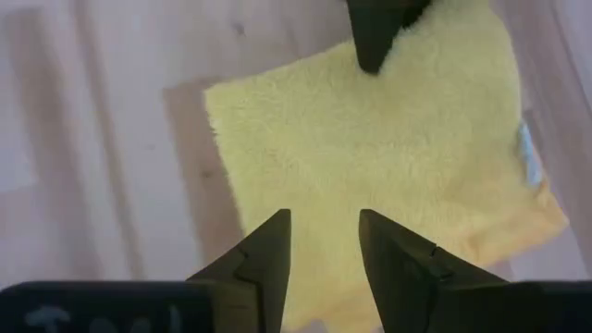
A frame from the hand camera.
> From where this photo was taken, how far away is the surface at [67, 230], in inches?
6.6 in
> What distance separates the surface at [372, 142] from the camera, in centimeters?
16.5 cm
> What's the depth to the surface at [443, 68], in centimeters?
17.1 cm
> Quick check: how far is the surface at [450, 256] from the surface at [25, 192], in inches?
8.4 in
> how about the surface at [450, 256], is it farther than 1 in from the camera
yes
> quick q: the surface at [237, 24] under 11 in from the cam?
yes
